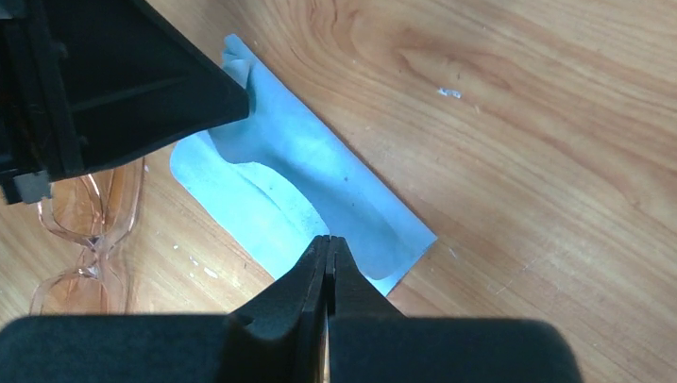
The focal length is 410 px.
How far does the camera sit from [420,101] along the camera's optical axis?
0.557ft

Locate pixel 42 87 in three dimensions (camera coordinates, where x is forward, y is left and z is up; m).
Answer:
(0.113, 0.082, 0.029)

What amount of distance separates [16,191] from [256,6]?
0.438ft

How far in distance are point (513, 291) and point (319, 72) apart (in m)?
0.126

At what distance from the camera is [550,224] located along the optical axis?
155 mm

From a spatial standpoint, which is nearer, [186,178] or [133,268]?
[186,178]

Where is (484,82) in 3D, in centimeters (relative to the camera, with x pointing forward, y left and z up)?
(15.9, -5.8, 4.3)

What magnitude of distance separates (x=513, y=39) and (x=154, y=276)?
0.723ft

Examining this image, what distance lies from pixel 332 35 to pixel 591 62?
0.104 meters

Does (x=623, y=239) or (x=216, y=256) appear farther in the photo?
(x=216, y=256)

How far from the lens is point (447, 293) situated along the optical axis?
172mm

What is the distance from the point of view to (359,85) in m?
0.179

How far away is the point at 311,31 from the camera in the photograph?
186 mm

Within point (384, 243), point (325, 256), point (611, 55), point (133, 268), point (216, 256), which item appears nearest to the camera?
point (325, 256)

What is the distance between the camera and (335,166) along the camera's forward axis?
18.3 centimetres

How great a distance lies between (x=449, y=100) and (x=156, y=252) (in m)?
0.180

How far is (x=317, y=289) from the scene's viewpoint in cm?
9.2

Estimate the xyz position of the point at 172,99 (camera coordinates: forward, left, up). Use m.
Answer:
(0.157, 0.064, 0.035)

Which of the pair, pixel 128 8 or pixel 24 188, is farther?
pixel 128 8

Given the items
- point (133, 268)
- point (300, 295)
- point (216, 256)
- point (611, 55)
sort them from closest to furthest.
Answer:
point (300, 295)
point (611, 55)
point (216, 256)
point (133, 268)

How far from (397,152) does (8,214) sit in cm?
27.8

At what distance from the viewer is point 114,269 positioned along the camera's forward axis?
0.245 m

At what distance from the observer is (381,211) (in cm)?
17.7
